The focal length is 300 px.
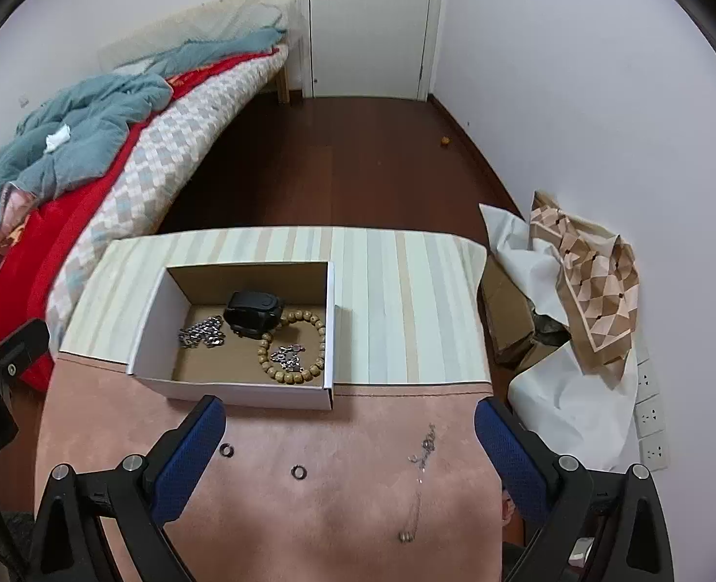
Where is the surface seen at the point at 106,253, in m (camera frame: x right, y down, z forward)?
(-0.423, -0.073, 0.373)

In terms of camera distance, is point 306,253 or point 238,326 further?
point 306,253

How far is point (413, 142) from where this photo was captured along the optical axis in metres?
1.521

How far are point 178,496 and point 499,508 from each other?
287 mm

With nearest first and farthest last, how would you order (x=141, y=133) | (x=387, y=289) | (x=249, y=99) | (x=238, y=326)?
(x=238, y=326)
(x=387, y=289)
(x=141, y=133)
(x=249, y=99)

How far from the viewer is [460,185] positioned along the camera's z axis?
1288 millimetres

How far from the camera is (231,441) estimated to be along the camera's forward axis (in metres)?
0.241

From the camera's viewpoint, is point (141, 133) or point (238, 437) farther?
point (141, 133)

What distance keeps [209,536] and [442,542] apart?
218mm

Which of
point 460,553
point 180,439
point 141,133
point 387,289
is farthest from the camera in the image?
point 141,133

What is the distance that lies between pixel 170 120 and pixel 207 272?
68.1 centimetres

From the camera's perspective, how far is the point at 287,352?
0.297 meters

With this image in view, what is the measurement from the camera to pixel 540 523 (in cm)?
5.0

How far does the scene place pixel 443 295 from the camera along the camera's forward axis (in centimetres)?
35.1

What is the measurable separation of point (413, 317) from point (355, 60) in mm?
2210

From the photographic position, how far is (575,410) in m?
0.517

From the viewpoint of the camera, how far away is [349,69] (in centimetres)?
178.3

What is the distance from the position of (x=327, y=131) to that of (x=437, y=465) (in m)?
1.718

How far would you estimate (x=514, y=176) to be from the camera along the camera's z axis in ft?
3.556

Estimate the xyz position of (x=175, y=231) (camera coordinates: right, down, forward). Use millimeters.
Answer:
(-738, -255, 1044)

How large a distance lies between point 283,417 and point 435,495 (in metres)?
0.162

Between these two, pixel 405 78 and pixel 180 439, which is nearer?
pixel 180 439

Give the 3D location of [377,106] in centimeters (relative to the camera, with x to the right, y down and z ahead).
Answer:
(14.6, -131.7, 185.0)
